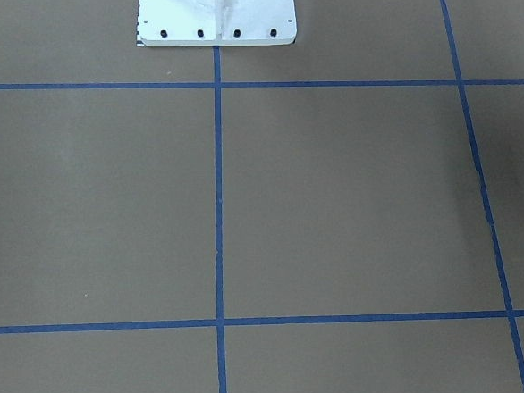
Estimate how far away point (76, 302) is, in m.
0.841
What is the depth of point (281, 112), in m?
0.980
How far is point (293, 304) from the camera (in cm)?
85.0
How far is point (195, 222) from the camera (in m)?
0.894
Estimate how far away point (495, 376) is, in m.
0.821
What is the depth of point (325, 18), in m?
1.068
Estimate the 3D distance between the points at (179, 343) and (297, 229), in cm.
23.6
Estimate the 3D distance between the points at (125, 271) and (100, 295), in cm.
4.7
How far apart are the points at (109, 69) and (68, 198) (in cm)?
24.7
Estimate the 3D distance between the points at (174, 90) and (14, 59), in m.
0.268
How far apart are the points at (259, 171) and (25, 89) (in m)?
0.396
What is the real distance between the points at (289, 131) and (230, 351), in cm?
36.4
